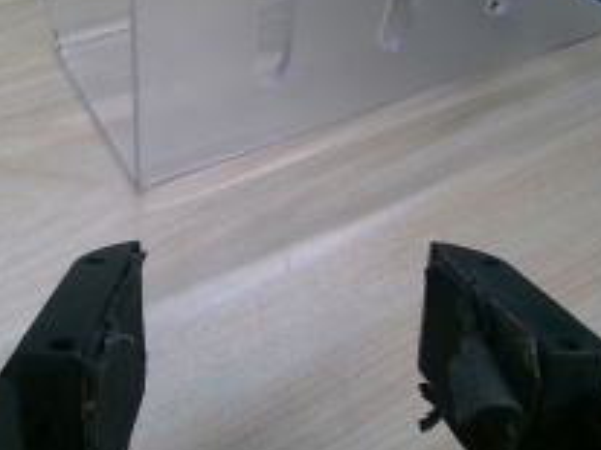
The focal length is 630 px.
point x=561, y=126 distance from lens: 22 cm
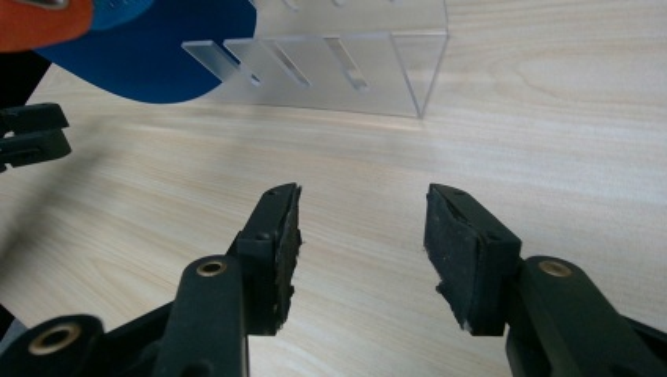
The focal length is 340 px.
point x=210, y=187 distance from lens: 25 cm
